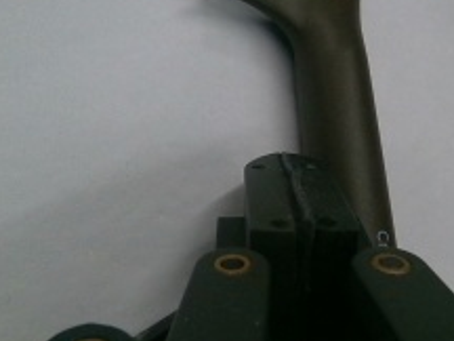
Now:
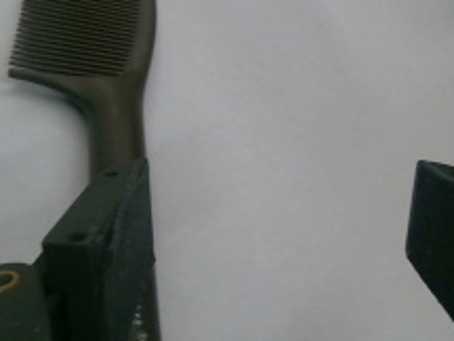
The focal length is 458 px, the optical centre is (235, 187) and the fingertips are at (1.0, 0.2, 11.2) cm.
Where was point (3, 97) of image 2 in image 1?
[191, 16]
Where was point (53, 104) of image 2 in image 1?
[252, 27]
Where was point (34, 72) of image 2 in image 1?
out of view
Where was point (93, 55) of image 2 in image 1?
out of view
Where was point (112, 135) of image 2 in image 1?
[333, 77]
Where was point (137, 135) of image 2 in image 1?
[357, 76]
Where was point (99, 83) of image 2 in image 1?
out of view
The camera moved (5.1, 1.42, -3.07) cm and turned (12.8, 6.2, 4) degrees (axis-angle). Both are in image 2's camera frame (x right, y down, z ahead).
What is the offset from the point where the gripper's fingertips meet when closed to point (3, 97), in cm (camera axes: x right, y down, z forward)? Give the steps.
Match in image 1: (191, 16)
Lens distortion: small
Without the rotation = (191, 16) rotated by (-12.8, -6.2, -4) degrees = (136, 128)
Parallax in x = 136 − 3 = 133 px
Pixels from centre = 136 − 235 = -99 px
Depth = (focal length × move right − pixels from centre × move ahead) / parallax = (458 × 5.1 − (-99) × (-3.07)) / 133 = (2335.8 − 303.93) / 133 = 2031.87 / 133 = 15.3 cm
Right of the camera = (x − centre x) × depth / focal length = (3 − 235) × 15.3 / 458 = -7.8 cm
Down from the camera = (y − centre y) × depth / focal length = (97 − 187) × 15.3 / 458 = -3.0 cm
Offset = (right, down, depth) − fingertips = (-7.8, -3.0, 15.3) − (1.0, 0.2, 11.2) = (-8.8, -3.2, 4.1) cm
Would the fingertips close on that exact spot? no
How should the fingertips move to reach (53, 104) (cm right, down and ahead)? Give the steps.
Match in image 1: (252, 27)
Lens distortion: small
Without the rotation = (252, 27) rotated by (-12.8, -6.2, -4) degrees = (195, 136)
Parallax in x = 195 − 53 = 142 px
Pixels from centre = 195 − 235 = -40 px
Depth = (focal length × move right − pixels from centre × move ahead) / parallax = (458 × 5.1 − (-40) × (-3.07)) / 142 = (2335.8 − 122.8) / 142 = 2213 / 142 = 15.6 cm
Right of the camera = (x − centre x) × depth / focal length = (53 − 235) × 15.6 / 458 = -6.2 cm
Down from the camera = (y − centre y) × depth / focal length = (104 − 187) × 15.6 / 458 = -2.8 cm
Offset = (right, down, depth) − fingertips = (-6.2, -2.8, 15.6) − (1.0, 0.2, 11.2) = (-7.2, -3.0, 4.4) cm
Would the fingertips close on that exact spot? no
